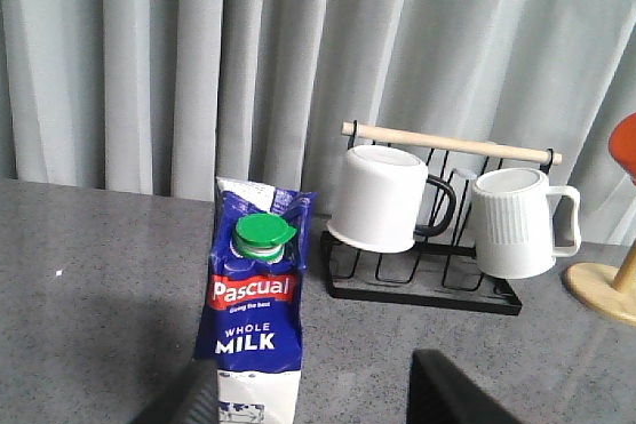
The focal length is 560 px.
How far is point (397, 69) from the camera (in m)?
0.757
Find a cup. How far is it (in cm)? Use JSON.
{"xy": [510, 210], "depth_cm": 57.1}
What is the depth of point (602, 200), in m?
0.852
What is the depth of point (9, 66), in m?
0.651
